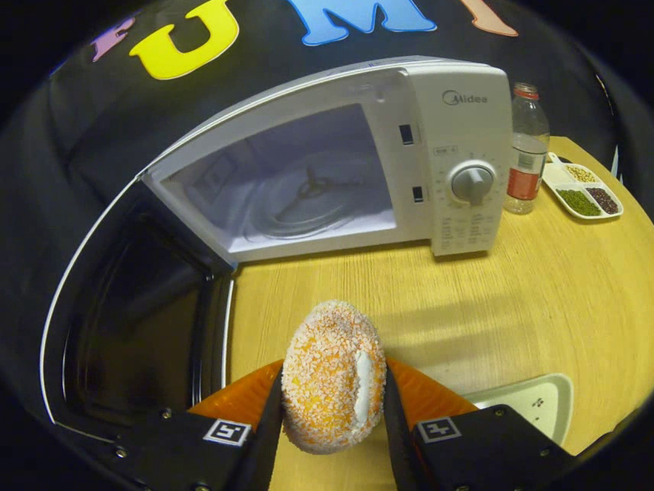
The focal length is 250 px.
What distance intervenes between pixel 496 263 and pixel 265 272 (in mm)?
334

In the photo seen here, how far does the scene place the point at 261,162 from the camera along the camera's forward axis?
1.617 ft

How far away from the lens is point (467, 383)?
0.576 feet

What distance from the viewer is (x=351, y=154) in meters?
0.435

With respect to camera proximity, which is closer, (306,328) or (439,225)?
(306,328)

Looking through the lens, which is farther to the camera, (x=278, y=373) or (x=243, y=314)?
(x=243, y=314)

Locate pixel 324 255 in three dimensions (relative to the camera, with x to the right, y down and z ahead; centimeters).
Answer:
(-0.4, 1.6, 35.8)

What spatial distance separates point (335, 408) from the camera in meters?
0.084

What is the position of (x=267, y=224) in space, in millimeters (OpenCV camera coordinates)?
(-93, -38, 374)

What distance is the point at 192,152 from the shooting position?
0.214m

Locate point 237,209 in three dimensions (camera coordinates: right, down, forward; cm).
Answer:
(-16.5, -7.7, 43.0)

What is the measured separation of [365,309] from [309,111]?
244 millimetres

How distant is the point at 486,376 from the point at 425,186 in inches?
9.11

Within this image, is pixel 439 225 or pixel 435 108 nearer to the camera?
pixel 435 108

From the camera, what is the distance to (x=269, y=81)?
0.403 meters

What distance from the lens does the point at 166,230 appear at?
0.934 ft

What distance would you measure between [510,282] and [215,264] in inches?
16.20

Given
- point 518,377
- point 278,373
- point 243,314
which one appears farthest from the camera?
point 243,314

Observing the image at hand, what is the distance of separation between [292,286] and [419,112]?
11.26 inches

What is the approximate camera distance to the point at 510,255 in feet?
0.821

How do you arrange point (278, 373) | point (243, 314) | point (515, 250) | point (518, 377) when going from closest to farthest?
point (278, 373) → point (518, 377) → point (515, 250) → point (243, 314)

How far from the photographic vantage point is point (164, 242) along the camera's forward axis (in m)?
0.283
